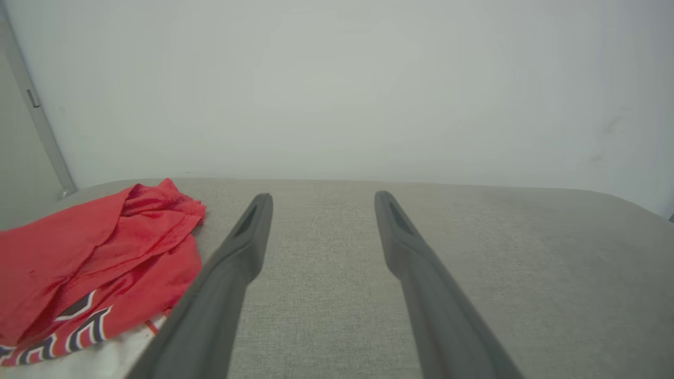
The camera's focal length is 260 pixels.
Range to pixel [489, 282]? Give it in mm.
270
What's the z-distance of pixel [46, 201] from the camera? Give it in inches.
21.2
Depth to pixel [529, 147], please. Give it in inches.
26.4
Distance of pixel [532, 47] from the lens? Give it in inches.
22.0
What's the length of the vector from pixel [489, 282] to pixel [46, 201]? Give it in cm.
84.7
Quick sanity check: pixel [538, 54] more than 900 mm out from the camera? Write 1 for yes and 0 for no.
0
